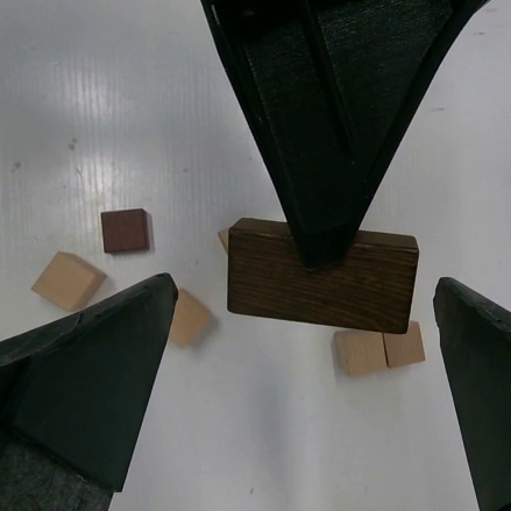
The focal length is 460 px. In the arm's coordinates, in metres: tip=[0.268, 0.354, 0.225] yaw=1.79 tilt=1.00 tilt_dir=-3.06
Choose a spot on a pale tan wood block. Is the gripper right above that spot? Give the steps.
Pale tan wood block: at (360, 348)
Where the gripper would land: (302, 285)
Offset right in the image: about 0.074 m
Offset up in the image: about -0.047 m
Image right, in the arm's axes = (cos(yaw), sin(yaw)) = (cos(1.79), sin(1.79)) = (-0.217, 0.976)
Image up, in the arm's axes = (-sin(yaw), cos(yaw)) = (-0.976, -0.217)
Move = offset right * image right + offset up * image up = 0.074 * (-0.217, 0.976) + (-0.047) * (-0.976, -0.217) = (0.030, 0.082) m
Target = tip + move = (0.268, 0.354) + (0.030, 0.082) = (0.298, 0.436) m
Distance to move = sqrt(0.030^2 + 0.082^2) = 0.087 m
Lined up (within 0.02 m)? 0.087 >= 0.02, so no
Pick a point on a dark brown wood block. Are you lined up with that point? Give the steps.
Dark brown wood block: at (364, 295)
Where the gripper would land: (302, 285)
Offset right in the image: about 0.019 m
Offset up in the image: about -0.003 m
Image right, in the arm's axes = (cos(yaw), sin(yaw)) = (cos(1.79), sin(1.79)) = (-0.217, 0.976)
Image up, in the arm's axes = (-sin(yaw), cos(yaw)) = (-0.976, -0.217)
Move = offset right * image right + offset up * image up = 0.019 * (-0.217, 0.976) + (-0.003) * (-0.976, -0.217) = (-0.001, 0.019) m
Target = tip + move = (0.268, 0.354) + (-0.001, 0.019) = (0.267, 0.373) m
Distance to move = sqrt((-0.001)^2 + 0.019^2) = 0.019 m
Lined up (within 0.02 m)? 0.019 < 0.02, so yes
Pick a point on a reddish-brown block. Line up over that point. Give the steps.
Reddish-brown block: at (125, 226)
Where the gripper would land: (302, 285)
Offset right in the image: about -0.097 m
Offset up in the image: about 0.040 m
Image right, in the arm's axes = (cos(yaw), sin(yaw)) = (cos(1.79), sin(1.79)) = (-0.217, 0.976)
Image up, in the arm's axes = (-sin(yaw), cos(yaw)) = (-0.976, -0.217)
Move = offset right * image right + offset up * image up = -0.097 * (-0.217, 0.976) + 0.040 * (-0.976, -0.217) = (-0.018, -0.103) m
Target = tip + move = (0.268, 0.354) + (-0.018, -0.103) = (0.250, 0.251) m
Distance to move = sqrt((-0.018)^2 + (-0.103)^2) = 0.105 m
Lined up already (within 0.02 m)? 0.105 >= 0.02, so no
